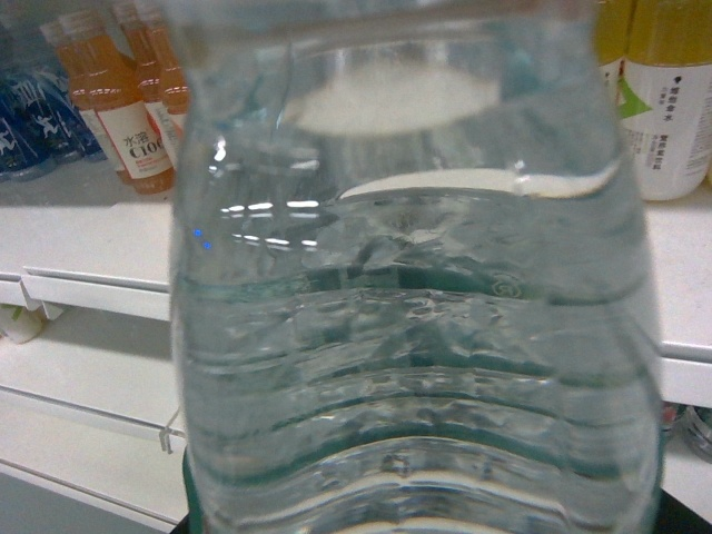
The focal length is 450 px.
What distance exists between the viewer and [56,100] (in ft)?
2.19

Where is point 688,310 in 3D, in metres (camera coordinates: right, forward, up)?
(0.185, 0.254, -0.019)

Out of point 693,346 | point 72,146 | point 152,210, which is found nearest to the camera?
point 693,346

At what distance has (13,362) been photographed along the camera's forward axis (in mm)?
844

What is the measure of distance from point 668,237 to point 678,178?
4.6 cm

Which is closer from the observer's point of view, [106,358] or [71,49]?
[71,49]

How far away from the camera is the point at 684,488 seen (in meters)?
0.45

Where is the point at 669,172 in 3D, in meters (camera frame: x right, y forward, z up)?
(0.212, 0.310, 0.073)

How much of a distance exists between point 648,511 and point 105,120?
0.58 metres

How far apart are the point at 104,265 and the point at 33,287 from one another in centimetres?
9.9

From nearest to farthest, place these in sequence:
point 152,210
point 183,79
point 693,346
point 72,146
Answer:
point 693,346 < point 183,79 < point 152,210 < point 72,146

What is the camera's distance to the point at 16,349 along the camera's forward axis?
87.6 cm

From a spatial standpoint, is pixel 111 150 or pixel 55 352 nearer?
pixel 111 150

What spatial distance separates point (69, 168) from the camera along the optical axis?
733mm

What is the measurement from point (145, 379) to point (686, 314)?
73.9cm

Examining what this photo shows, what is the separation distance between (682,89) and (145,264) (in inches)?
17.30

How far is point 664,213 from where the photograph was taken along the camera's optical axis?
322 millimetres

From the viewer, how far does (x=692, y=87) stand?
0.28 meters

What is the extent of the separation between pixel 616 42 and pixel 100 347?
889 millimetres

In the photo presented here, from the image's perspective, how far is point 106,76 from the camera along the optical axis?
48.0 centimetres

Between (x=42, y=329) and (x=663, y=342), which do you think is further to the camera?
(x=42, y=329)

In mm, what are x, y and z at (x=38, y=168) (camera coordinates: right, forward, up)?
(-533, 723, 178)

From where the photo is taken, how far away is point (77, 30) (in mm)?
459
